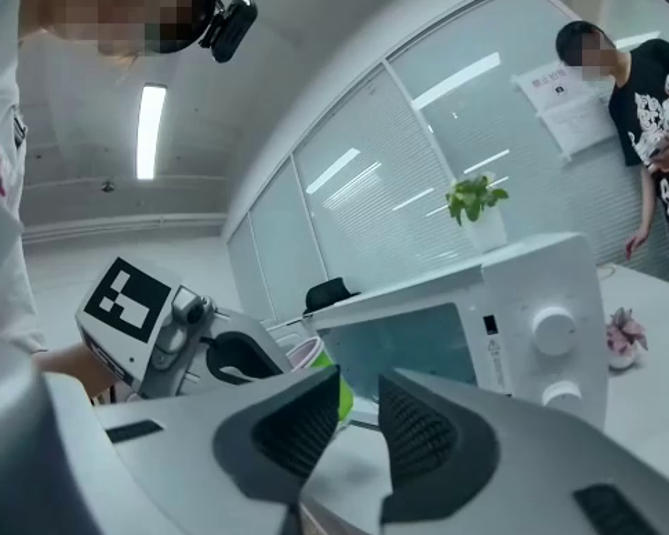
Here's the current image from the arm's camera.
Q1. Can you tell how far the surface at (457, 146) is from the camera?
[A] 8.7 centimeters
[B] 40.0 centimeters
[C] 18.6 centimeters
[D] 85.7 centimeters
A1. D

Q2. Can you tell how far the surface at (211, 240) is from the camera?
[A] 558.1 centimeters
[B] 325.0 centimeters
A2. B

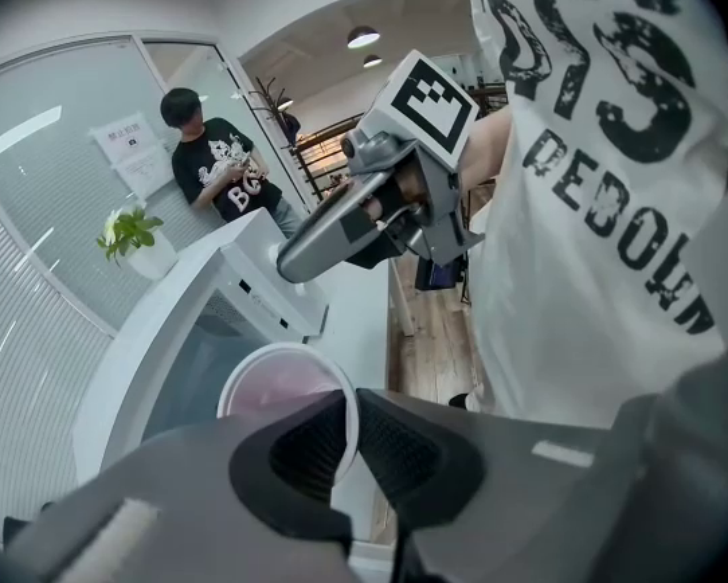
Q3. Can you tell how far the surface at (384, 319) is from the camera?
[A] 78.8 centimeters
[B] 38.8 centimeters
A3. B

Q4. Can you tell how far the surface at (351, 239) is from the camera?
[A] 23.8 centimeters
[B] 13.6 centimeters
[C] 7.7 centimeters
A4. B

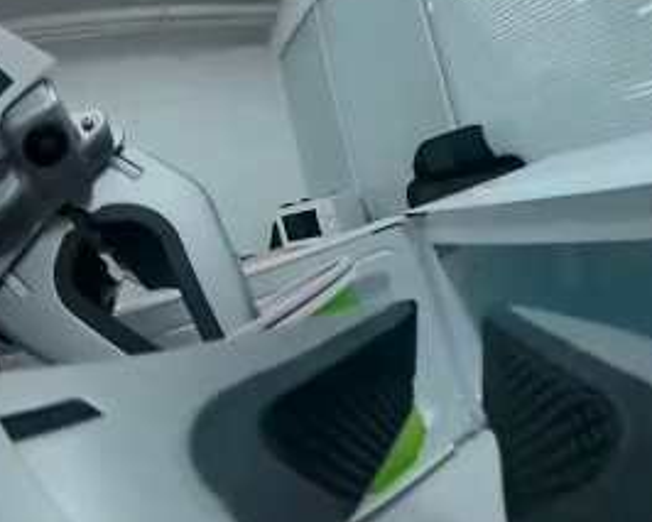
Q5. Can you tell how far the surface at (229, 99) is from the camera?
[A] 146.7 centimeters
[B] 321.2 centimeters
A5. B

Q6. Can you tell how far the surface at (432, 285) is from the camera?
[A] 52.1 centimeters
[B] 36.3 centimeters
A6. B

